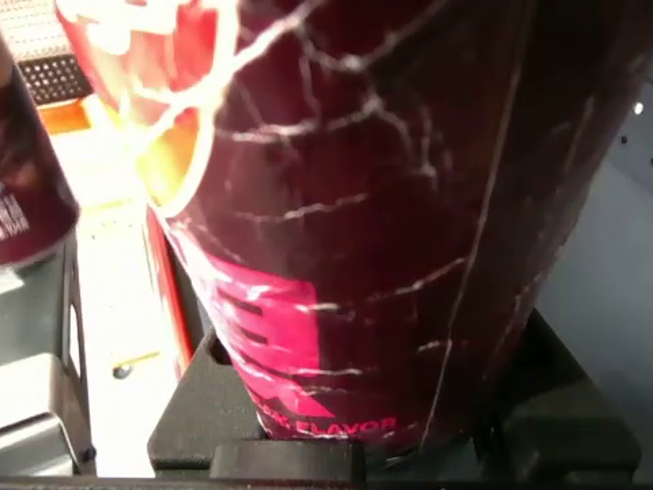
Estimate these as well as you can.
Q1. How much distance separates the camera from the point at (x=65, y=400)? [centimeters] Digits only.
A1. 29.9

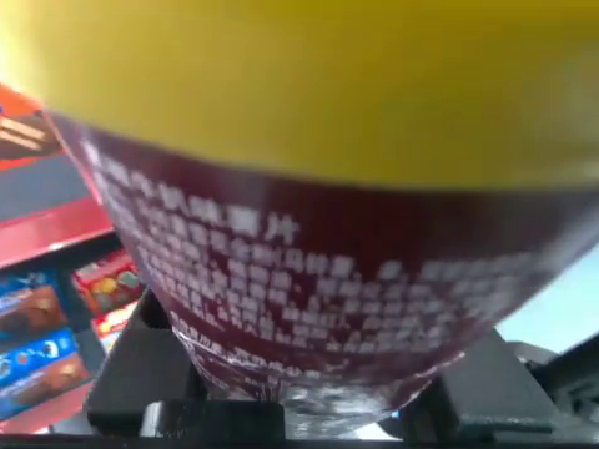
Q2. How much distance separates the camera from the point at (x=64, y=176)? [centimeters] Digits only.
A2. 37.0

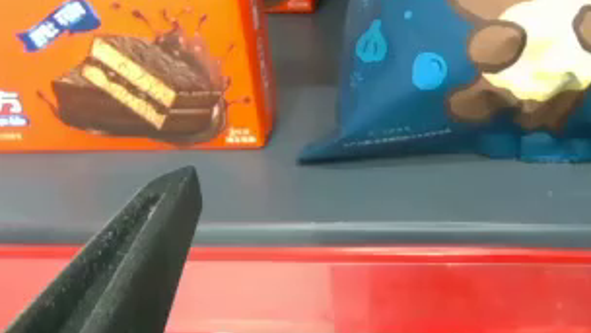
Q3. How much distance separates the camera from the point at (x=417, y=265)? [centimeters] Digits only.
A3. 23.1

